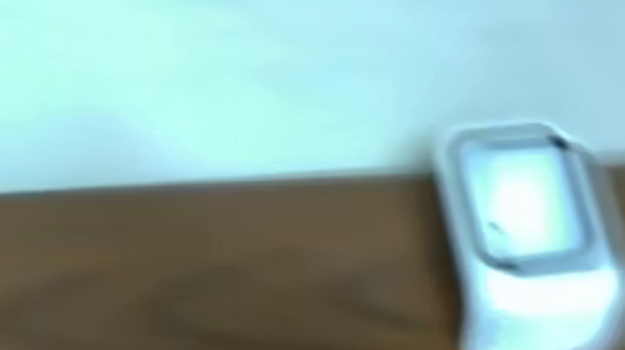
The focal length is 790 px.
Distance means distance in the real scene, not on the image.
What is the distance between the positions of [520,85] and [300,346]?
0.730ft

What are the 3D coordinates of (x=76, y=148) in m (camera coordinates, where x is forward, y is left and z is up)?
(0.505, 0.148, 0.015)

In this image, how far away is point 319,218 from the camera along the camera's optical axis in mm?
519

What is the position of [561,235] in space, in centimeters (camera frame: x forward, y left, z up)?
(43.0, -13.9, -3.4)

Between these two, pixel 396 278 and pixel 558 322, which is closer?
pixel 558 322

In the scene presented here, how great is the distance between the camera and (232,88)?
19.17 inches

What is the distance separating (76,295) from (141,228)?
2.43 inches

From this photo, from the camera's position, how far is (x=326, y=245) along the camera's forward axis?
50.4 centimetres

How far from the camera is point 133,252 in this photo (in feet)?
1.608

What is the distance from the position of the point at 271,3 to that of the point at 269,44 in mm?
27

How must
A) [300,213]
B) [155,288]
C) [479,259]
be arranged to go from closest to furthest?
1. [479,259]
2. [155,288]
3. [300,213]

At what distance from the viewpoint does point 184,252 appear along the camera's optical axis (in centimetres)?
49.2

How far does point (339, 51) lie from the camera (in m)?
0.478

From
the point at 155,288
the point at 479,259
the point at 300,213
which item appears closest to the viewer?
the point at 479,259

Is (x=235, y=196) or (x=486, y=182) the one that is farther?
(x=235, y=196)

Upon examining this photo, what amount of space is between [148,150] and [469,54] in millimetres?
213

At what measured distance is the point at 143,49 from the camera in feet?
1.510

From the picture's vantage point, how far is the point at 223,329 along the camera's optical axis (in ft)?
1.491

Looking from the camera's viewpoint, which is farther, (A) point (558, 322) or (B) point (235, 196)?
(B) point (235, 196)

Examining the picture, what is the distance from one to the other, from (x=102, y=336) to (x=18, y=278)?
0.068m

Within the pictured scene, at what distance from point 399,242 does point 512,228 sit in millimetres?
98

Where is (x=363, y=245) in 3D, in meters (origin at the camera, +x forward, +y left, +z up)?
(0.506, -0.033, -0.046)

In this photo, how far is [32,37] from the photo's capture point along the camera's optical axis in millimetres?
447
